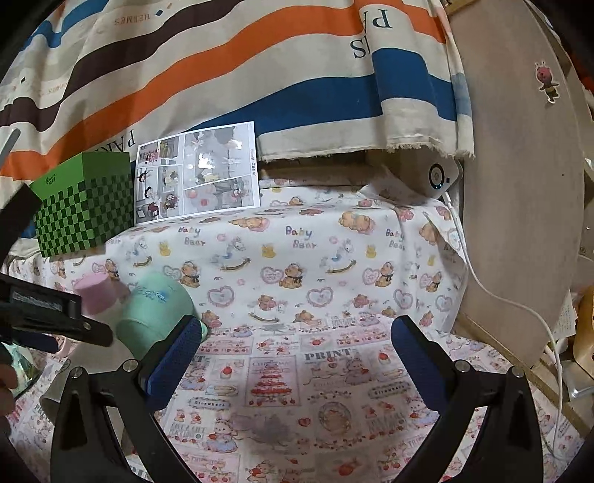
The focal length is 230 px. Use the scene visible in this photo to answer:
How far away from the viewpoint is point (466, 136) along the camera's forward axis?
0.209 metres

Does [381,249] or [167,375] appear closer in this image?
[167,375]

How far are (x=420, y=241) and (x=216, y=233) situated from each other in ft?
0.880

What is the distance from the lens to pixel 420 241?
11.23 inches

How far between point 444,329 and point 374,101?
0.382 metres

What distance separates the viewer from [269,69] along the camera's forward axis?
0.258m

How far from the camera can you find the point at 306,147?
0.958ft

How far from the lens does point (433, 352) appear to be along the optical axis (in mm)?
70

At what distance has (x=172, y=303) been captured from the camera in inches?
9.37

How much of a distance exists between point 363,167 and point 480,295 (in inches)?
12.05

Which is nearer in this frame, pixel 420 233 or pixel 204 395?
pixel 204 395

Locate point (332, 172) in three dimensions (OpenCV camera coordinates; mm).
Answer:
(63, -137, 385)

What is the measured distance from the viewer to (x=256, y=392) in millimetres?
191

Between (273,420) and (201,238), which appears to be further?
(201,238)

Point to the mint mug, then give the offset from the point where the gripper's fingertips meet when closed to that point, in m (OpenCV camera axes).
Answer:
(156, 312), offset (-0.154, 0.031, 0.079)

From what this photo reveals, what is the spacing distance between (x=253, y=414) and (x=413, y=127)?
0.312m

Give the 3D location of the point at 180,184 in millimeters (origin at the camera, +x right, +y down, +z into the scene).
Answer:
(-192, -110, 332)

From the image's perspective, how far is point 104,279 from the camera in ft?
0.695

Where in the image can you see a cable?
(500, 298)
